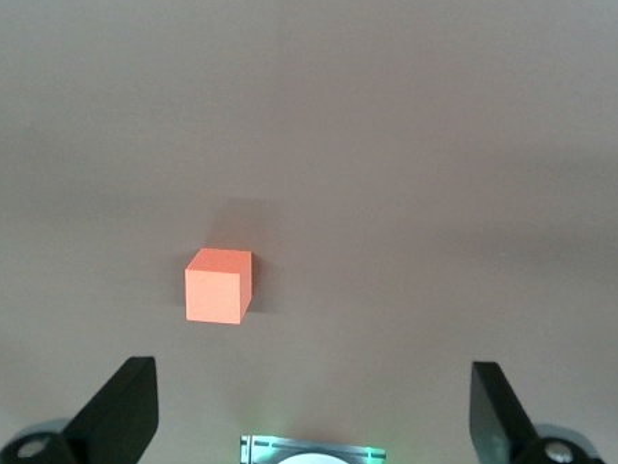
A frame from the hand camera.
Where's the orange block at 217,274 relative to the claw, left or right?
left
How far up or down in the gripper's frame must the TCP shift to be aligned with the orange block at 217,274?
down: 9.4 cm
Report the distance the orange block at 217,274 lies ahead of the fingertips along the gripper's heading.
40.7 cm
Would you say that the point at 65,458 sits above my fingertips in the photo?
no
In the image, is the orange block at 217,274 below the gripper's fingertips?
no
